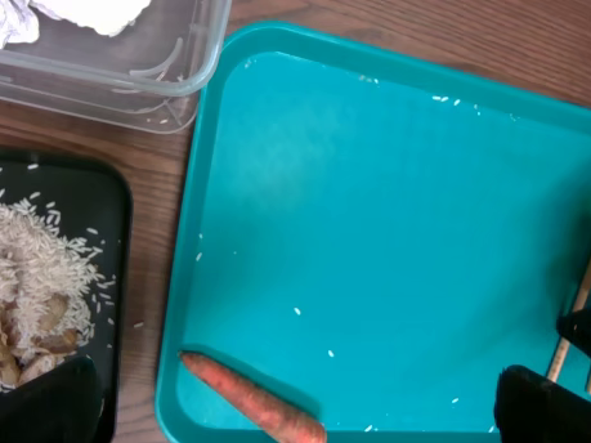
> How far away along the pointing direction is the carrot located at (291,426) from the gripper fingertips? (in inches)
About 5.4 inches.
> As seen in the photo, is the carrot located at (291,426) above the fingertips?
No.
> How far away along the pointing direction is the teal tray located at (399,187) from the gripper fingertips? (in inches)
About 9.0 inches.
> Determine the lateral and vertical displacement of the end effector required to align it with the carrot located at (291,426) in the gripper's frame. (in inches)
0.2 inches to the left, 7.2 inches down.
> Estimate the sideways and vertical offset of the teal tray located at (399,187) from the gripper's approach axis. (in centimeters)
7.5 centimeters to the right, 3.6 centimeters down.
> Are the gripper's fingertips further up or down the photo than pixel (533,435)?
Up.
